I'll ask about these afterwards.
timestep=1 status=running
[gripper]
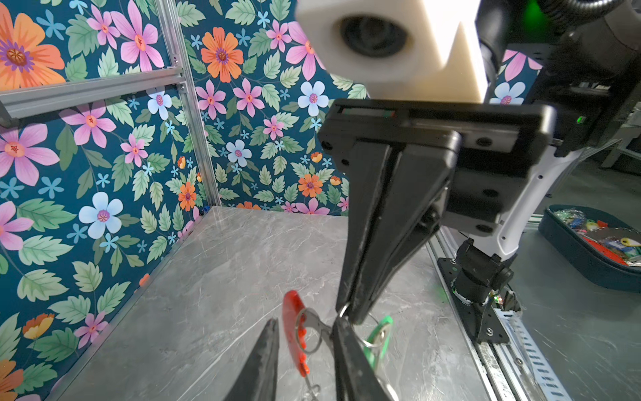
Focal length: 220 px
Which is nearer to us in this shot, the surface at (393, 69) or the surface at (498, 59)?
The surface at (393, 69), by the look of it.
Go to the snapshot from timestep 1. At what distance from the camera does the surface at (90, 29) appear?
Roughly 41.5 cm from the viewpoint.
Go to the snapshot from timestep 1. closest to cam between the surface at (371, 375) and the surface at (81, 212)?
That would be the surface at (371, 375).
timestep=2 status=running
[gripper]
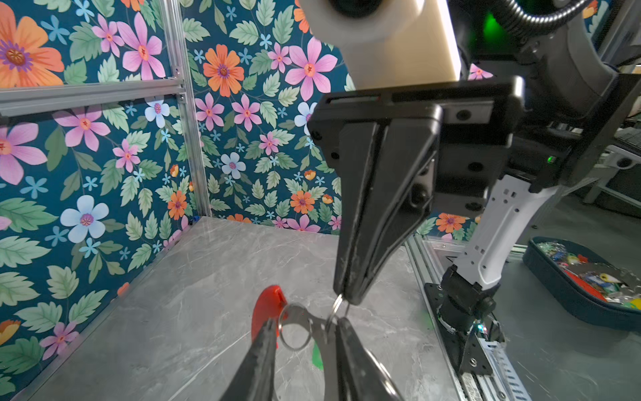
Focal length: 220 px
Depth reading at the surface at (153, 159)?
Depth: 60.4 cm.
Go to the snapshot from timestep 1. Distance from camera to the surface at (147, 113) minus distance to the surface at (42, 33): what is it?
The surface at (147, 113) sits 21.0 cm further back.
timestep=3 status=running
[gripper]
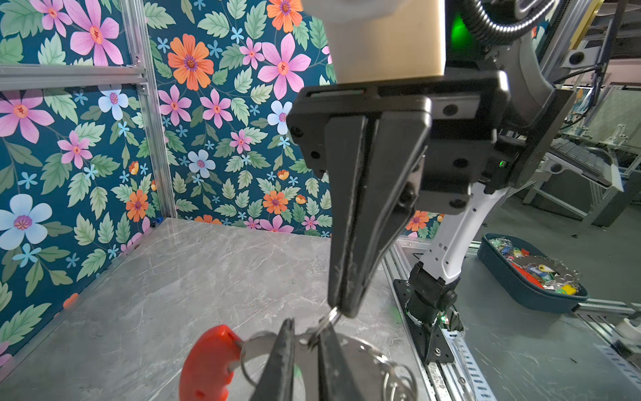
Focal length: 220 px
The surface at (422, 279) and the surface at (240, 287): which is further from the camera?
That would be the surface at (240, 287).
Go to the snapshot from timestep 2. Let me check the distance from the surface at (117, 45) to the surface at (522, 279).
roughly 115.7 cm
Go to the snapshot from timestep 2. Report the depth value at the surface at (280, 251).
67.6 cm, roughly.
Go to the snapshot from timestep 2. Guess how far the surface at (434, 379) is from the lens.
The camera is 41.8 cm from the surface at (434, 379).
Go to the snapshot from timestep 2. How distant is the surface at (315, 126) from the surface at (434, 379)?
Around 50.6 cm, point to point.
